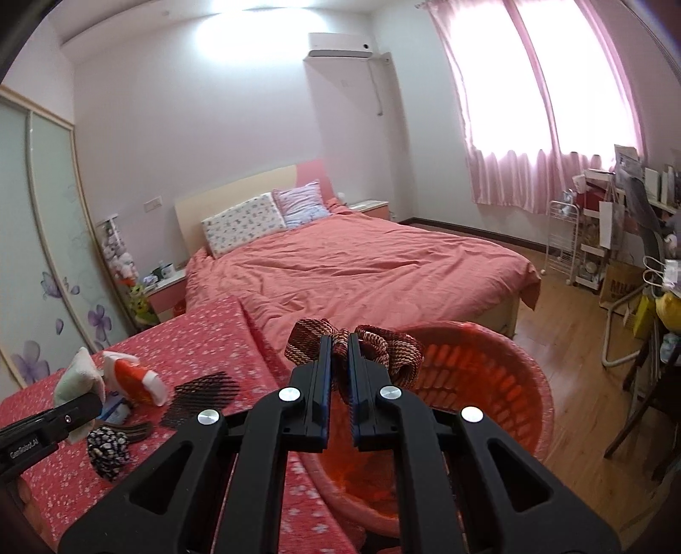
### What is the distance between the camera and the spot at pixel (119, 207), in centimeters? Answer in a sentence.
Seen from the camera, the spot at pixel (119, 207) lies at a depth of 162.4cm.

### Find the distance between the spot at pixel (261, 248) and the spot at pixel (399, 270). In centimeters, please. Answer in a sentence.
In the real scene, the spot at pixel (261, 248) and the spot at pixel (399, 270) are separated by 112.7cm, point to point.

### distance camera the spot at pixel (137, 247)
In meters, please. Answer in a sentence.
The spot at pixel (137, 247) appears at a camera distance of 1.800m.

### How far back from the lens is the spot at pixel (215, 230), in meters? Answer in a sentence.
The z-distance from the camera to the spot at pixel (215, 230) is 1.919m.

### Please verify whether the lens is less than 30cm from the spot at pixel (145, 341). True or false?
false

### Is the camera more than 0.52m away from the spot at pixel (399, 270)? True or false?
true

